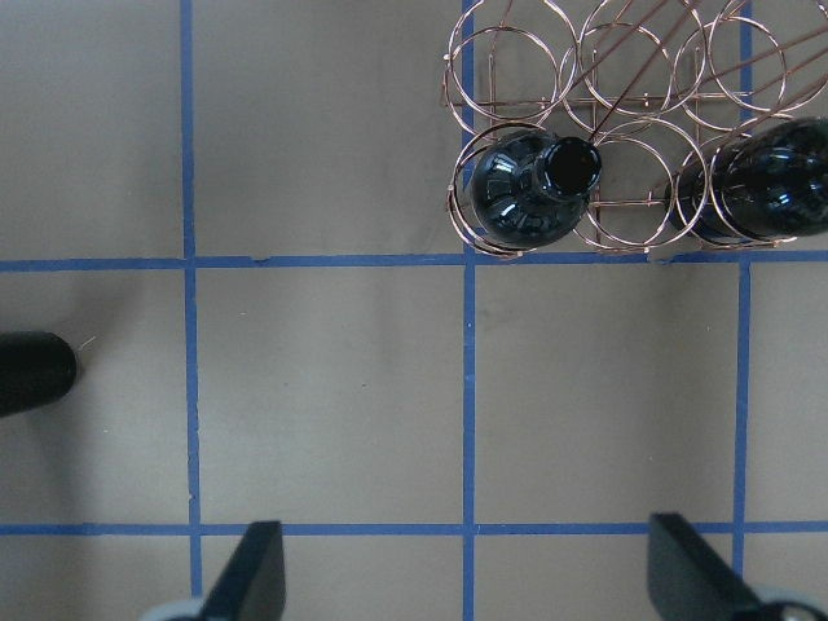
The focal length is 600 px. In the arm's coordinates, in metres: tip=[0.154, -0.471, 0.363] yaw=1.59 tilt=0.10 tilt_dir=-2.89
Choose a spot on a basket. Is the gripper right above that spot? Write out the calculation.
Basket: at (608, 117)
Where the gripper would land: (443, 378)
Offset right in the picture ≈ 0.143 m
Offset up in the picture ≈ 0.220 m
Picture right, in the arm's axes = (cos(yaw), sin(yaw)) = (cos(1.59), sin(1.59)) = (-0.019, 1.000)
Picture up, in the arm's axes = (-sin(yaw), cos(yaw)) = (-1.000, -0.019)
Move = offset right · picture right + offset up · picture up = 0.143 · (-0.019, 1.000) + 0.220 · (-1.000, -0.019) = (-0.223, 0.139) m
Target = tip + move = (0.154, -0.471) + (-0.223, 0.139) = (-0.069, -0.332) m
Distance to move = √((-0.223)² + 0.139²) = 0.263 m
Lined up (within 0.02 m)? 0.263 ≥ 0.02, so no
